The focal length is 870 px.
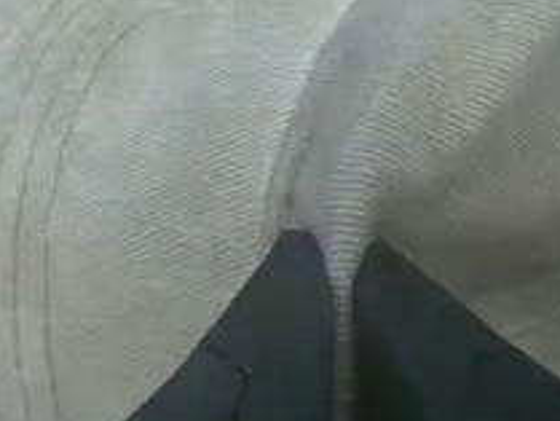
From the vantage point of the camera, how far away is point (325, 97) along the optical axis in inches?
4.45

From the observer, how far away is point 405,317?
0.08 meters

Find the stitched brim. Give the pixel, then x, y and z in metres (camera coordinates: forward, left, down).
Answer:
[38, 226], at (0.120, 0.033, 0.002)

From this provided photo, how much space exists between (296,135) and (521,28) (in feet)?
0.11

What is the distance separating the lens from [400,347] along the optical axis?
0.254 feet

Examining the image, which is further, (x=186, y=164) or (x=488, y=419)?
(x=186, y=164)

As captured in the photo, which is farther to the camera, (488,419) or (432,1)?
(432,1)

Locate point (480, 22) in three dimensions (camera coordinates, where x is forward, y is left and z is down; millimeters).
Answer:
(112, -26, -24)

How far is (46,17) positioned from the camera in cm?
12.7

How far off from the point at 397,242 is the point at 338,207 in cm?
1.1

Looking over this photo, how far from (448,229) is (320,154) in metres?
0.02

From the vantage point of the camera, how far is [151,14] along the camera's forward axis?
4.89 inches

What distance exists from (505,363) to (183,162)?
0.184 feet

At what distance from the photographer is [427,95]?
110mm

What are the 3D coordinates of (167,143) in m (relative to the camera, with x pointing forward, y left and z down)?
(0.117, 0.015, -0.009)

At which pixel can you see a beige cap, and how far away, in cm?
(521,63), 11.2 cm

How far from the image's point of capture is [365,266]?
0.10 metres

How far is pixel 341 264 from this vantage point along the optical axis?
0.10 metres
